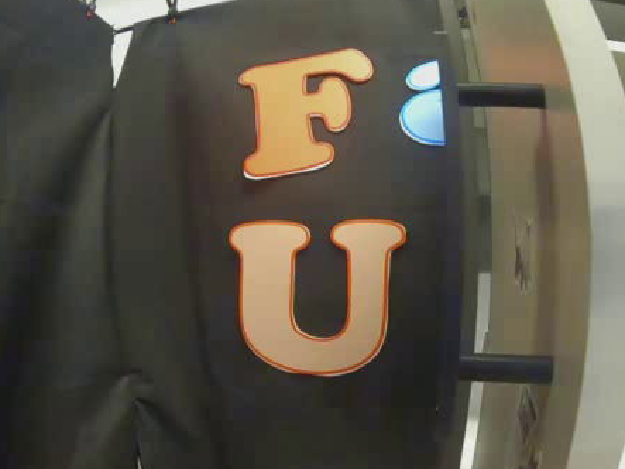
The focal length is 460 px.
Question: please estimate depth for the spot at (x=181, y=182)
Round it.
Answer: 0.89 meters

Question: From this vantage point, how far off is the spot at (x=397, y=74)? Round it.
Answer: 0.82 meters

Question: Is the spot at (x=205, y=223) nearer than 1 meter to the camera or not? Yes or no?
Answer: yes

